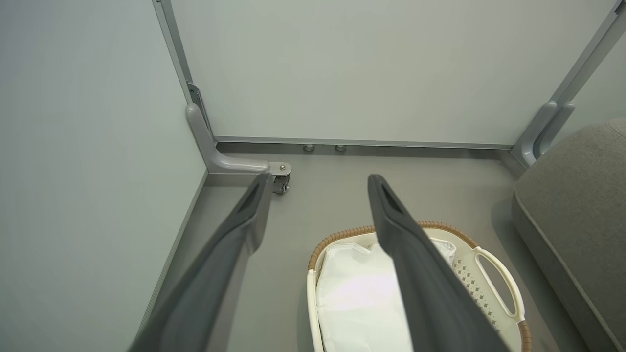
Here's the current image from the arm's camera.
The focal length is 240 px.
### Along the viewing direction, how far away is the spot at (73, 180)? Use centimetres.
24.1 cm

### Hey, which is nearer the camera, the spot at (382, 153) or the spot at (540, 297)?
The spot at (540, 297)

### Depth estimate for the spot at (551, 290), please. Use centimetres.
49.9 cm

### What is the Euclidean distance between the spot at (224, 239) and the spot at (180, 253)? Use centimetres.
55.0 cm

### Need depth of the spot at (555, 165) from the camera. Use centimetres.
45.4 cm

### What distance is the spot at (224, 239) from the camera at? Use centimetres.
7.4 cm

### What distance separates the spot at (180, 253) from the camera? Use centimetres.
52.2 cm

